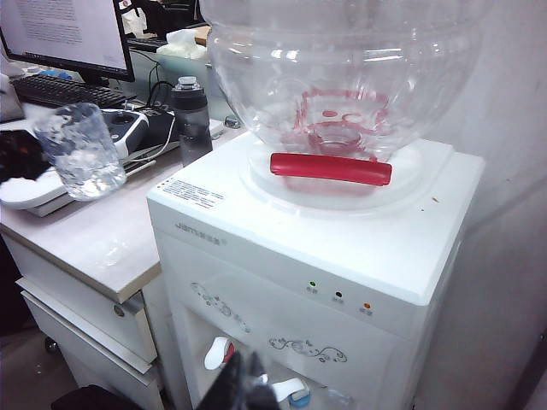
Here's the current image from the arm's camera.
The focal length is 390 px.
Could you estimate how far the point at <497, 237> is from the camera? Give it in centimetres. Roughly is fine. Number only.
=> 55
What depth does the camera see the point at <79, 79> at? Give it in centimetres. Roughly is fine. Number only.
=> 120
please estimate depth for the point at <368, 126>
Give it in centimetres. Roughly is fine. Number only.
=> 33
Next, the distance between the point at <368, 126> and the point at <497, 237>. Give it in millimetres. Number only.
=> 339
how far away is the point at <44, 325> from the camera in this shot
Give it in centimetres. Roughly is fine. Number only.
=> 89
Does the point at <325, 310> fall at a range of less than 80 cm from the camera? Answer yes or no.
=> yes
